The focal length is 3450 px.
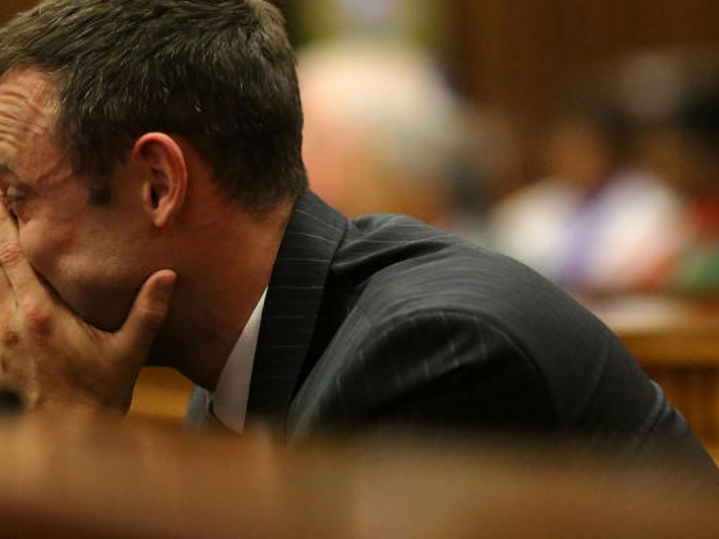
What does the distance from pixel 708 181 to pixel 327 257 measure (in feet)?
28.7

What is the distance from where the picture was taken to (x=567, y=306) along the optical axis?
287cm

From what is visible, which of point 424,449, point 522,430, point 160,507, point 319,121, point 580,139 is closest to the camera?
point 160,507

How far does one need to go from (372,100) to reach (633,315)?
1.18m

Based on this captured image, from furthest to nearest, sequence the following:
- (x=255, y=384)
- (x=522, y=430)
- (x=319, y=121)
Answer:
(x=319, y=121), (x=255, y=384), (x=522, y=430)

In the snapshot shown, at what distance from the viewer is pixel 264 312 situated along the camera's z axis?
309 centimetres

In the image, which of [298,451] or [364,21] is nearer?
[298,451]

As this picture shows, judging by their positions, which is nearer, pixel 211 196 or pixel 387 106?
pixel 211 196

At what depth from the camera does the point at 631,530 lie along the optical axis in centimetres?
106

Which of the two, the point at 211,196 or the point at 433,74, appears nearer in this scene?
the point at 211,196

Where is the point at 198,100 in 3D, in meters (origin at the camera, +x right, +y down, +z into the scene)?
(-0.15, -0.16, 3.23)

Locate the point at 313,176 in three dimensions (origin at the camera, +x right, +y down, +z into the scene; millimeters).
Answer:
(-94, -192, 7107)

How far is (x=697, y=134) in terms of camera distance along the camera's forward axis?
39.5 feet

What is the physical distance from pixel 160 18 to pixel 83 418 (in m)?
1.49

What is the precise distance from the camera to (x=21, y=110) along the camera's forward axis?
3.28 meters

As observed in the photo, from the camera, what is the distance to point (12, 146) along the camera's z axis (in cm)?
330

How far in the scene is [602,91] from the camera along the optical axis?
14.7 metres

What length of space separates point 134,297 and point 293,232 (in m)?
0.20

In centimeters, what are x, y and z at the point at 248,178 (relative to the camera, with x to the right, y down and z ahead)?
(-11, -9, 329)

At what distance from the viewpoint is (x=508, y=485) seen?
1201 mm

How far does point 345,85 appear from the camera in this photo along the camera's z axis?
298 inches

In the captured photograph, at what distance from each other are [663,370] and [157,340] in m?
2.37

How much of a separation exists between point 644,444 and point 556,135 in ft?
39.3
